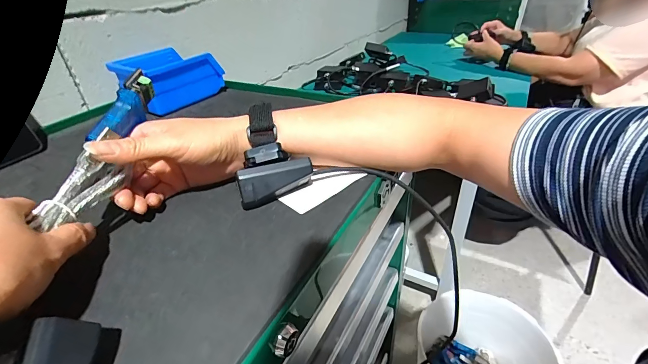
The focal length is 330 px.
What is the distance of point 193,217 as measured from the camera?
294 mm

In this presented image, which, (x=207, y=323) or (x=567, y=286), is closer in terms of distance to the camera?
(x=207, y=323)

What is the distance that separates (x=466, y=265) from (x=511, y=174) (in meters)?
1.171

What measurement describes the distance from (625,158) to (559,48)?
1.259 meters

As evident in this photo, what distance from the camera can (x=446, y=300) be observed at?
2.860 feet

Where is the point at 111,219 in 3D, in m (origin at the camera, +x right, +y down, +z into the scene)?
(-0.196, 0.034, 0.303)

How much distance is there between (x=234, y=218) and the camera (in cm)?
29.1

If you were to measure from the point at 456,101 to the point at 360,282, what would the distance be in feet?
0.768

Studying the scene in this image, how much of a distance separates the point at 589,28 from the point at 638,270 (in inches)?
44.67

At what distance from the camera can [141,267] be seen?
24.6cm

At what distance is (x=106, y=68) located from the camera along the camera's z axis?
1.709 feet

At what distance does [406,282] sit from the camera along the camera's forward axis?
1.236 meters

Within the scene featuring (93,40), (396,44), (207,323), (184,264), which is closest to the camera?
(207,323)

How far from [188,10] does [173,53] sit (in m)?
0.108

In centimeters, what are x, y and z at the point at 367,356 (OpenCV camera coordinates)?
(7.2, 28.9, 54.2)

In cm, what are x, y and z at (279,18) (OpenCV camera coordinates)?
(-13.0, -47.7, 95.8)

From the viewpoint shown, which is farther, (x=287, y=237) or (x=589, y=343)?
(x=589, y=343)

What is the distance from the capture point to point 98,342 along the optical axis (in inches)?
6.93

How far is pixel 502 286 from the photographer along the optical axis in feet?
4.082

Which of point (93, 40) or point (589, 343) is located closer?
point (93, 40)

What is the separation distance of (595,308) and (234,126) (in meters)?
1.395

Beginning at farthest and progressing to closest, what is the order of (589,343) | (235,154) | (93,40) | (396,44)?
1. (396,44)
2. (589,343)
3. (93,40)
4. (235,154)

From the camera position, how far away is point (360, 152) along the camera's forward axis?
32.3cm
